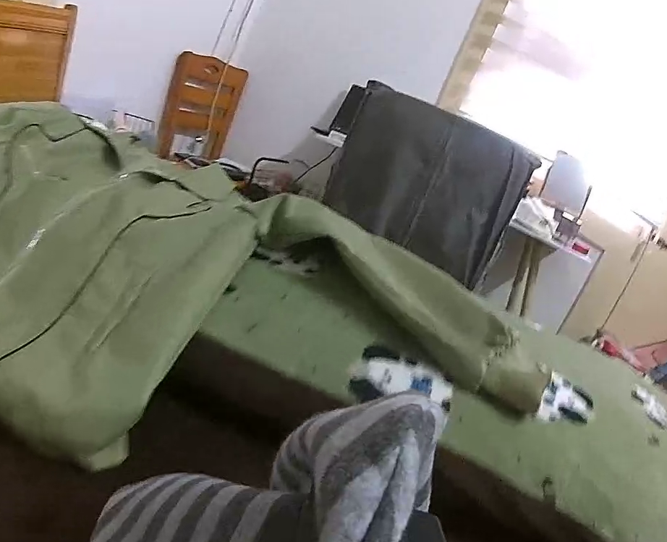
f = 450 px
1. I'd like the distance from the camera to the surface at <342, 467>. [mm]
88 millimeters
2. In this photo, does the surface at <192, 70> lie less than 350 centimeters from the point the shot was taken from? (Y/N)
Y
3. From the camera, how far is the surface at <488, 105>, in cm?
165.3 centimeters
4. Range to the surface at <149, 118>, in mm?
1664 millimeters
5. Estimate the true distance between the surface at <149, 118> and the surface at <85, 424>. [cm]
167.2 centimeters
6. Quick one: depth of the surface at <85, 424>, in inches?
11.3 inches
